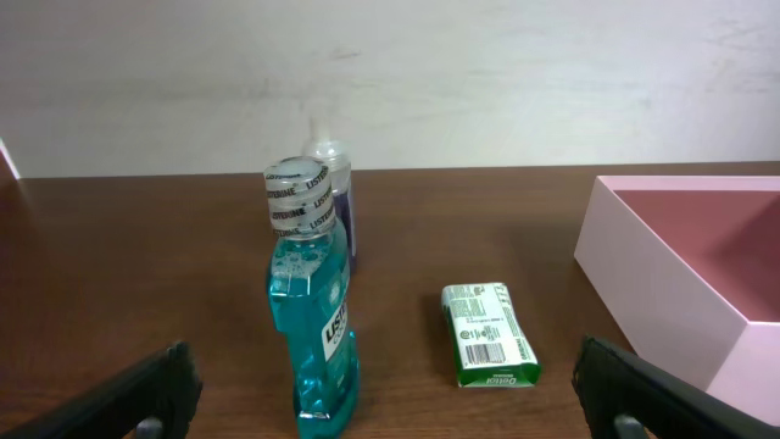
[request] What is the remaining forward travel for the fingers to reach the teal bottle seen at <307, 281>?
[reply] That'd be 3 in.
[request] Would the tool's pointing direction hit within 1.2 in of the teal bottle seen at <307, 281>?
[reply] No.
